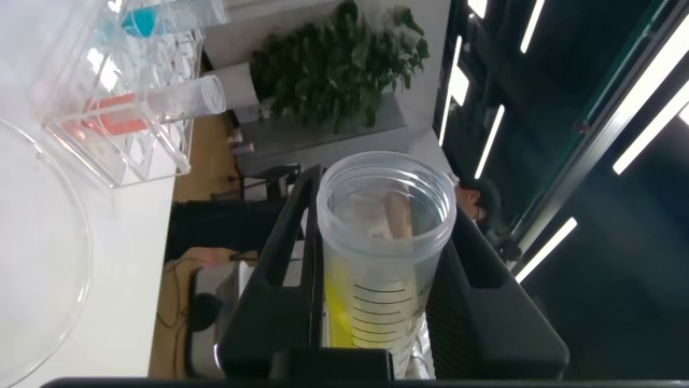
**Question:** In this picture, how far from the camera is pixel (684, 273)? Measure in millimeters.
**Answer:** Pixel (684, 273) sits about 2689 mm away.

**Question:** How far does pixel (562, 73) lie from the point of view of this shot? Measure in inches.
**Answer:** 130.4 in, roughly.

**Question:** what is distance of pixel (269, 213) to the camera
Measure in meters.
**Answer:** It's roughly 1.526 m from the lens.

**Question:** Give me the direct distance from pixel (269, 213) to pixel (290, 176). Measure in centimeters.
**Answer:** I'd say 135.0 cm.

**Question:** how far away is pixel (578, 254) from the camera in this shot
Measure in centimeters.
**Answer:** Pixel (578, 254) sits about 359.9 cm away.

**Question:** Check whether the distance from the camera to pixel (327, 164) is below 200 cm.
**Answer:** no

